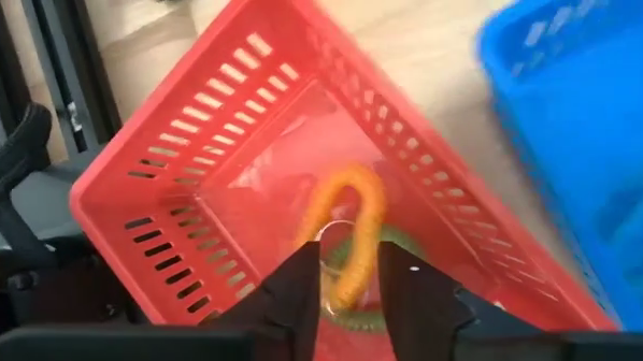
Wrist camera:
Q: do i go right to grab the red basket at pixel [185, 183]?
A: No.
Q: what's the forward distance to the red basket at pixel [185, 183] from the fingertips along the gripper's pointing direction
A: About 62 mm along the axis.
